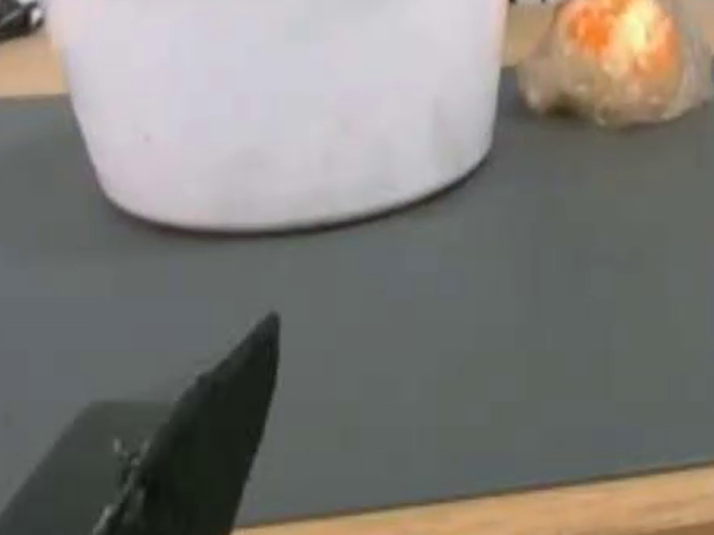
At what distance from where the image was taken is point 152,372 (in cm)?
26.4

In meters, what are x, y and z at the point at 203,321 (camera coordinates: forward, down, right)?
(0.289, 0.015, -0.052)

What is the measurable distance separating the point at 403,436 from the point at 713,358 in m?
0.10

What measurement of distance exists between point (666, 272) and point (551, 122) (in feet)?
0.54

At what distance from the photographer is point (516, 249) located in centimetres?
31.4

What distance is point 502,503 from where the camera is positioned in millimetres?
201

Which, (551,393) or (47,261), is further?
(47,261)

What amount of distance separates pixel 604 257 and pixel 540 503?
0.407 feet

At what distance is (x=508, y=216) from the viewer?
341 mm

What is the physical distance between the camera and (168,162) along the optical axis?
1.106 ft

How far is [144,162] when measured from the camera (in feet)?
1.13

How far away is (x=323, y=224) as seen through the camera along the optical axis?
0.34m

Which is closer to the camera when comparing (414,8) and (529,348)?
(529,348)

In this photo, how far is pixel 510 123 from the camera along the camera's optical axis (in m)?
0.44

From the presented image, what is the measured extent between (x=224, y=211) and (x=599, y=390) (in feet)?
0.57

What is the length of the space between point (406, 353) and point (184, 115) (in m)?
0.12

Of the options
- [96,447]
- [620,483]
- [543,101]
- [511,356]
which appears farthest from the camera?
[543,101]

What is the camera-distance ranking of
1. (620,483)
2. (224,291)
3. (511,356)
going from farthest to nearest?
(224,291) > (511,356) > (620,483)

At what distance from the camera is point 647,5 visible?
414 millimetres

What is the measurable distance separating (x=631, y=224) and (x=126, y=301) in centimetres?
20.3

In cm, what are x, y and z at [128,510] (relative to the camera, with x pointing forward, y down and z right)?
(9.2, 2.1, -2.5)

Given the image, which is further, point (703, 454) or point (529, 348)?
point (529, 348)

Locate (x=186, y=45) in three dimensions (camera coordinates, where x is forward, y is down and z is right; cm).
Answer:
(31.2, -6.1, -6.0)
